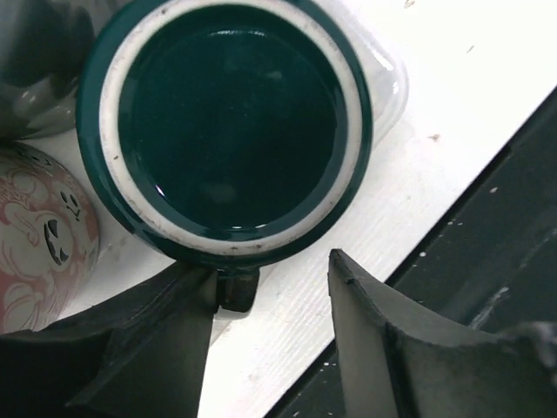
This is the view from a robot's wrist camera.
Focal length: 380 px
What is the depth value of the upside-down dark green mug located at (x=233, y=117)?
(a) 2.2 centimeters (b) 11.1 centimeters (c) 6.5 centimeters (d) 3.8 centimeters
(b) 11.1 centimeters
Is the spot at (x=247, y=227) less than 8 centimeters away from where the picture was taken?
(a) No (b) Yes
(a) No
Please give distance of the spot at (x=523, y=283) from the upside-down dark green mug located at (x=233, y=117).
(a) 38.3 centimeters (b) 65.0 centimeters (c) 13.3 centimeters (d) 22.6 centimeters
(d) 22.6 centimeters
